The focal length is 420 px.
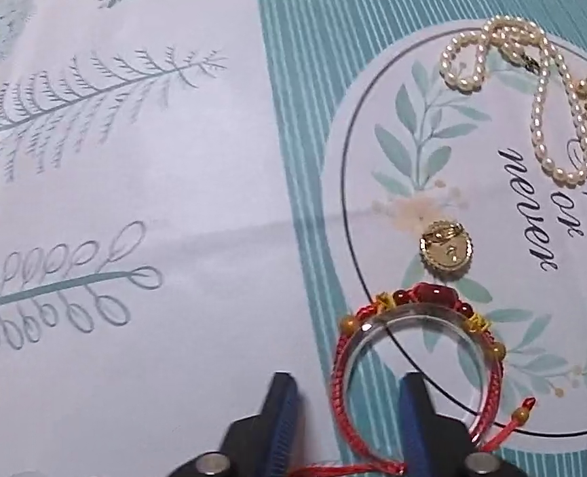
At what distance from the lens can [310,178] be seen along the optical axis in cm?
15.1

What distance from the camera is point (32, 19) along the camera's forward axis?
0.187m

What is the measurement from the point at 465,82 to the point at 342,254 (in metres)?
0.094

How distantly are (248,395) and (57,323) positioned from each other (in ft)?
0.257

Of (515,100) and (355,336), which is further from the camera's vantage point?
(515,100)

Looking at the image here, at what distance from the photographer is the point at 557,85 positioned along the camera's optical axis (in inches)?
6.52

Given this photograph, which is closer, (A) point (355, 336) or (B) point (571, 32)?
(A) point (355, 336)

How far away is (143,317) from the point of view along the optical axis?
13.9 cm

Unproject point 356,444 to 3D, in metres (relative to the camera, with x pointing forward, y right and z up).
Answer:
(0.123, 0.019, -0.067)

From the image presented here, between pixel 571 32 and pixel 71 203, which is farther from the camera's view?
pixel 571 32

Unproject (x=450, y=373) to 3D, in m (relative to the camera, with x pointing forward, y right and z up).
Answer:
(0.130, 0.053, -0.046)

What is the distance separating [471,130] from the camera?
157 millimetres

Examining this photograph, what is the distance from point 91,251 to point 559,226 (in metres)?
0.184

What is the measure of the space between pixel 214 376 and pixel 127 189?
0.253 ft

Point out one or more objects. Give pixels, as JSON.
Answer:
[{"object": "red cord bracelet", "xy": [361, 332]}]

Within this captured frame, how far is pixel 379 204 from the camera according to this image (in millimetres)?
148

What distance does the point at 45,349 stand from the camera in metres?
0.136

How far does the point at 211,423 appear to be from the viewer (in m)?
0.128
